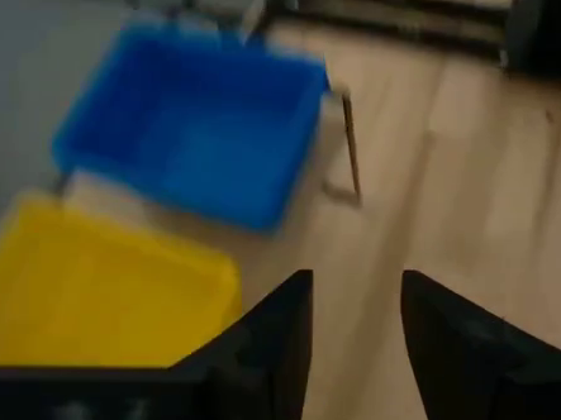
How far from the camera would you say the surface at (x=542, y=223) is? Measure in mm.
Looks like 392 millimeters.

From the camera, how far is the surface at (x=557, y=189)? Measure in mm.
The depth is 403 millimeters.

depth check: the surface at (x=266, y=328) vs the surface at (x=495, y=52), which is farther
I'd go with the surface at (x=495, y=52).

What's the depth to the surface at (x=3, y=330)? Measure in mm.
I'd say 265 millimeters.

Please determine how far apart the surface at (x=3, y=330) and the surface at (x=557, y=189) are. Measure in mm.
roughly 490 millimeters

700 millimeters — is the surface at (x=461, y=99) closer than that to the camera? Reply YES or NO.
YES

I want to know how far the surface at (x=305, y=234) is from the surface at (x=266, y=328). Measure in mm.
I'd say 378 millimeters.

